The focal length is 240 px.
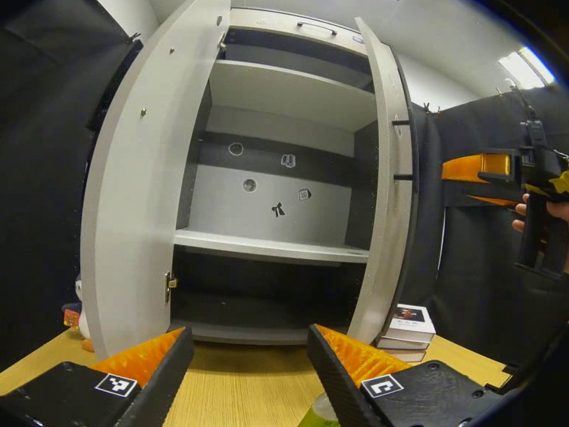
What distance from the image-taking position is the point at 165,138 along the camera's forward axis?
239mm

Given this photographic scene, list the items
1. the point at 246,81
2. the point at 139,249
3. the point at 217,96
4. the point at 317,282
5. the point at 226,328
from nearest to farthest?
the point at 139,249 → the point at 226,328 → the point at 246,81 → the point at 217,96 → the point at 317,282

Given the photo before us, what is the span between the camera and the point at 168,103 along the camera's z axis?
0.709 ft

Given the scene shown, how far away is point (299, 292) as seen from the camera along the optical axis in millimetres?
667

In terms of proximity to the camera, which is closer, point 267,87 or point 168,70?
point 168,70

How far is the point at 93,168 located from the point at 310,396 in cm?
55.2

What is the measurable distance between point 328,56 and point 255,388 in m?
0.950

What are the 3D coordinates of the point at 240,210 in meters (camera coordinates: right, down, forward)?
(-0.124, -0.009, 0.648)

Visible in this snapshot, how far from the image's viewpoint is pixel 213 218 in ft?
2.081

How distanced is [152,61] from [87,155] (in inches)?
30.85

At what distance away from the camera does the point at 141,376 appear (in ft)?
0.220

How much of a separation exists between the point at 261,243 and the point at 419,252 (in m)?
0.944

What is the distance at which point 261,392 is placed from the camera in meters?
0.338

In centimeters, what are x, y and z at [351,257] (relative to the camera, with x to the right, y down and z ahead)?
(13.4, 9.5, 44.1)

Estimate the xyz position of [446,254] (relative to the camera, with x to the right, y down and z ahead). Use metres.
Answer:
(0.875, 0.222, 1.013)

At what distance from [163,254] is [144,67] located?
27.5 centimetres

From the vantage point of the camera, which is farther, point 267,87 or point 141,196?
point 267,87

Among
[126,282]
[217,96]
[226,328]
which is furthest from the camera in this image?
[217,96]

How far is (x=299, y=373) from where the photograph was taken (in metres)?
0.425

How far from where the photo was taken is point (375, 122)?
614 mm

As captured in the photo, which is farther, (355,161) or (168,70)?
(355,161)

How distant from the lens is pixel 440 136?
106.1 cm

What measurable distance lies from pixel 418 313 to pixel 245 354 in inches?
21.87
